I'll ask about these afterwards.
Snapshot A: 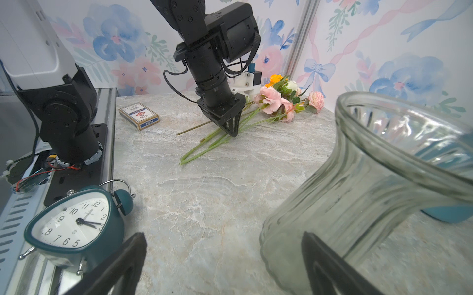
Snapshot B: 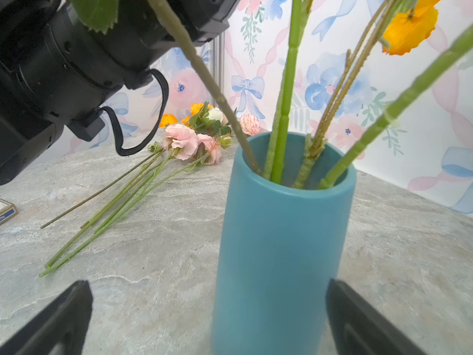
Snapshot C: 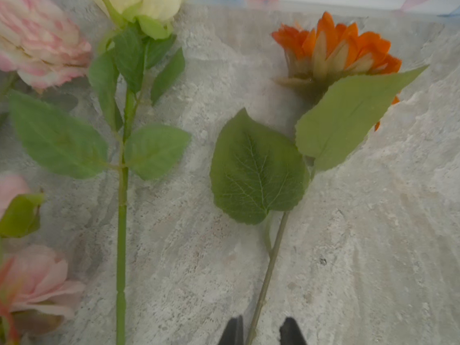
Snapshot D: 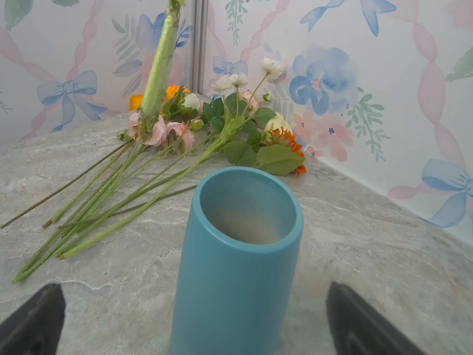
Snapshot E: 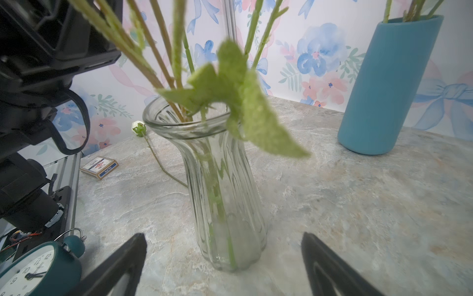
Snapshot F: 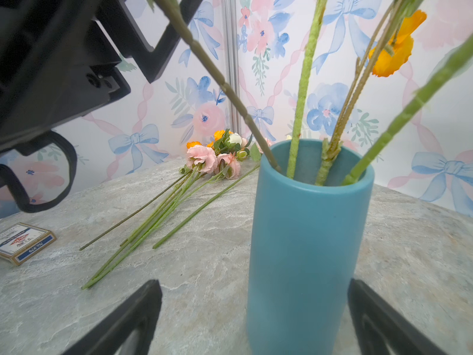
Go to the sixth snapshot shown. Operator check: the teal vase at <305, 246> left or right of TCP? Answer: Right.
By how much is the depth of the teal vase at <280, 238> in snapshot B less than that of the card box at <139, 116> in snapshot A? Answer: 11.1 inches.
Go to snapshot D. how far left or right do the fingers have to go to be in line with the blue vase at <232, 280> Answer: Right: 0.9 inches.
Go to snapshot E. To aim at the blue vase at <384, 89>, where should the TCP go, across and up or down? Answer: Right: 10.8 inches and up: 1.7 inches.
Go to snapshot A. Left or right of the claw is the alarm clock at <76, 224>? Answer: Left.
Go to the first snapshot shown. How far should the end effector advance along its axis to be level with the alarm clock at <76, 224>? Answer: 3.2 inches.
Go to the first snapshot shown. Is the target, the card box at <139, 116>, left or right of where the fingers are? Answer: Left.
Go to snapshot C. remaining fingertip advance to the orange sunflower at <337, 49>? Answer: 5.2 inches.
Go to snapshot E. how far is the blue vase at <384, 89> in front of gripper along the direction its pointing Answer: 8.9 inches.
